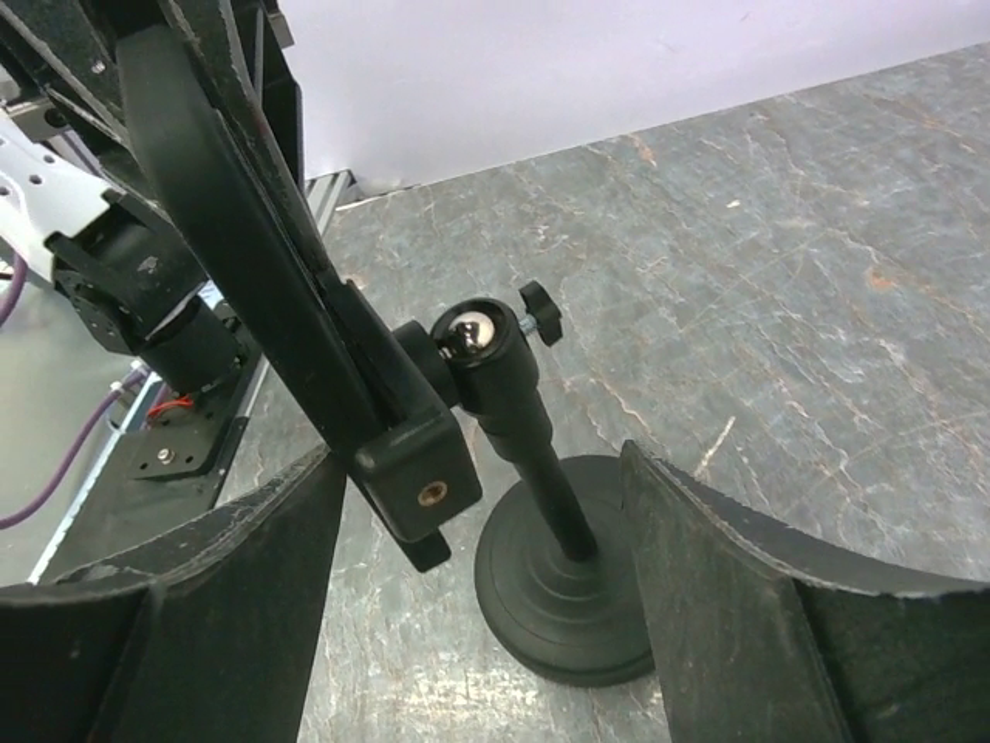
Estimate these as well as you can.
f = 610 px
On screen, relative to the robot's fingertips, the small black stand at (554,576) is lower.
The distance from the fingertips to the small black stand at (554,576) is 158mm.
